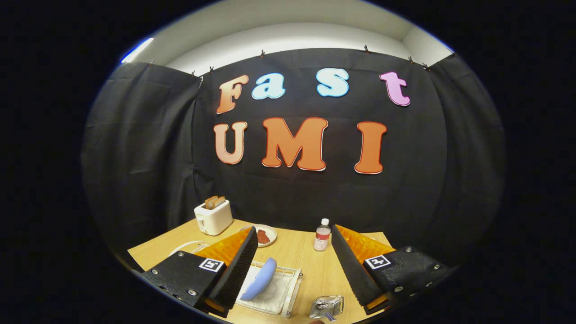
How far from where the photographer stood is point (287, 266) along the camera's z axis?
1.385 feet

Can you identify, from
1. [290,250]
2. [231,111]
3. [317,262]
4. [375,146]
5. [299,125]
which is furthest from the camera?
[231,111]

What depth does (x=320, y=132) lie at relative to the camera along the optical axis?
2.222 ft

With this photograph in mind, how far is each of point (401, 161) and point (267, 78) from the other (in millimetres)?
912

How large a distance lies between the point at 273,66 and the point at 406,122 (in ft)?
2.769

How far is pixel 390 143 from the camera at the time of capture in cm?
59.1

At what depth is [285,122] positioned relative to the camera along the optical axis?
0.723m

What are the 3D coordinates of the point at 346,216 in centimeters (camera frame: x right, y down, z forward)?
(27.8, 28.5, 68.9)

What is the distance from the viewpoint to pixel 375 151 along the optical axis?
24.31 inches

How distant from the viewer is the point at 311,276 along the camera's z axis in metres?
0.365

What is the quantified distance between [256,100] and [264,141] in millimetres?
296

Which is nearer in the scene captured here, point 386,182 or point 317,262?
point 317,262

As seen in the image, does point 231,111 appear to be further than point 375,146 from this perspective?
Yes

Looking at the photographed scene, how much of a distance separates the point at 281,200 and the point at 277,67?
0.907m

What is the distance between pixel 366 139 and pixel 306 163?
32.2 cm

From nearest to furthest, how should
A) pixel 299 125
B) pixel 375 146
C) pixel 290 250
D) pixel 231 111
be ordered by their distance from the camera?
pixel 290 250
pixel 375 146
pixel 299 125
pixel 231 111

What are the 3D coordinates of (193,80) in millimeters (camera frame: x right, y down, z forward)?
(-832, -844, 808)

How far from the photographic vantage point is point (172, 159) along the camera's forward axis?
0.769 m

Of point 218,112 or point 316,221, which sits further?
point 218,112

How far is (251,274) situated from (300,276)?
16.9 centimetres

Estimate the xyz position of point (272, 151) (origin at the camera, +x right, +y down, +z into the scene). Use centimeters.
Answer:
(-10.6, -9.9, 76.0)

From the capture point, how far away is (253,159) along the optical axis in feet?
2.621

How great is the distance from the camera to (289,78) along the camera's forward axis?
0.687 metres
